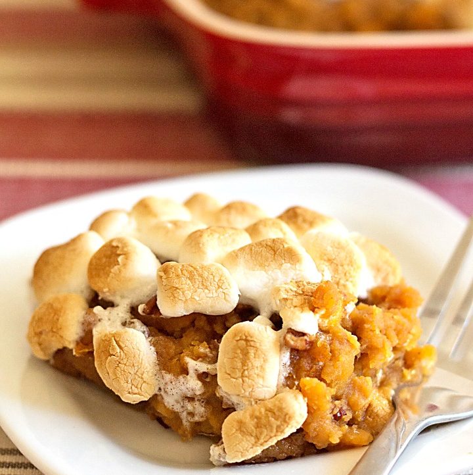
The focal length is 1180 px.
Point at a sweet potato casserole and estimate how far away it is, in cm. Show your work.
Location: (234, 322)
Endpoints: (34, 283), (431, 365)
Size in pixels = √((431 − 34)² + (365 − 283)²) = 405 px
True size ≈ 10.1 cm
Distance = focal length × true size ÷ size in pixels = 1180 × 10.1 ÷ 405 = 29.4 cm
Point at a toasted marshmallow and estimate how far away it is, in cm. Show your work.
Location: (268, 269)
Endpoints: (234, 277), (311, 260)
Size in pixels = √((311 − 234)² + (277 − 260)²) = 79 px
True size ≈ 2.0 cm
Distance = focal length × true size ÷ size in pixels = 1180 × 2.0 ÷ 79 = 29.9 cm
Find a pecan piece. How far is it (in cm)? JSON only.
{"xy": [298, 339], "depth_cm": 28.0}
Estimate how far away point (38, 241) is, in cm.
36.6
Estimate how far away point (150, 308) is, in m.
0.30
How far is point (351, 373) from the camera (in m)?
0.29
